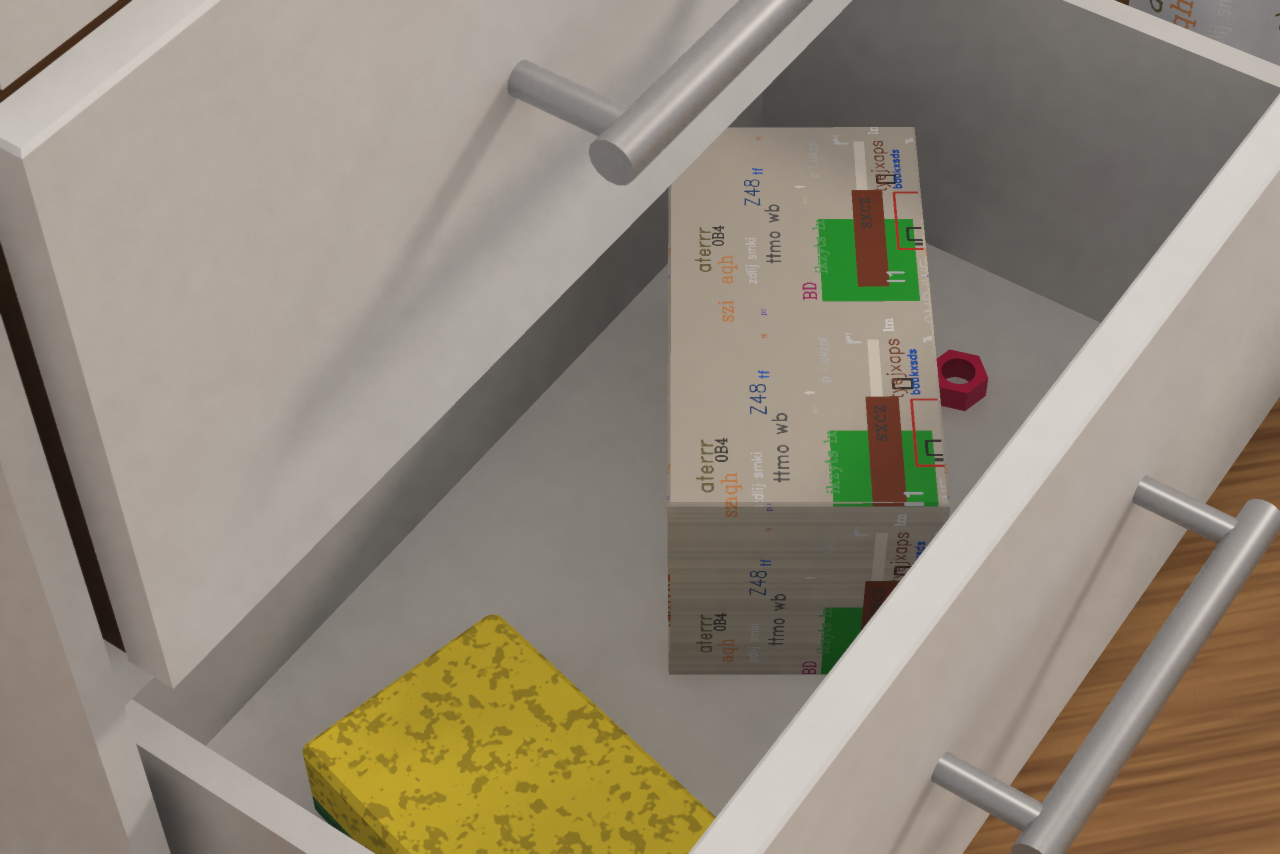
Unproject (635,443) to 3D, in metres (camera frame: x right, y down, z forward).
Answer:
(-0.001, 0.005, 0.720)

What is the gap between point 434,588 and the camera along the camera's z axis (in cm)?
68.5

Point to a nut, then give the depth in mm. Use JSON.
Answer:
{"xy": [963, 370], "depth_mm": 732}

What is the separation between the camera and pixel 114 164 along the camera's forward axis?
0.387 meters

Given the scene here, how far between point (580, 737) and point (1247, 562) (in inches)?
6.85

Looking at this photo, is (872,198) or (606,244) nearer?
(606,244)

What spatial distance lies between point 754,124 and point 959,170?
0.074m

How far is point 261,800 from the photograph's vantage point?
1.658ft

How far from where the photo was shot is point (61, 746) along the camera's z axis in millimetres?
496

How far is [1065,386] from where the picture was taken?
542 mm

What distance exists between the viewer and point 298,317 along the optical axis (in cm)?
45.4

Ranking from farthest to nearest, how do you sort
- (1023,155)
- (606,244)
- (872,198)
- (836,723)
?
(1023,155)
(872,198)
(606,244)
(836,723)

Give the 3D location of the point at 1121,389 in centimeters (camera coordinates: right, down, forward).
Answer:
(11.0, -0.9, 54.9)

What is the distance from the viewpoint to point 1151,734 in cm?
66.4

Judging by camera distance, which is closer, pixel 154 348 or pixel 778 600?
pixel 154 348

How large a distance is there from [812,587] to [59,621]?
0.782 feet

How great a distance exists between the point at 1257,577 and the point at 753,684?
0.156 m

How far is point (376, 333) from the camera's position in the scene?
481 mm
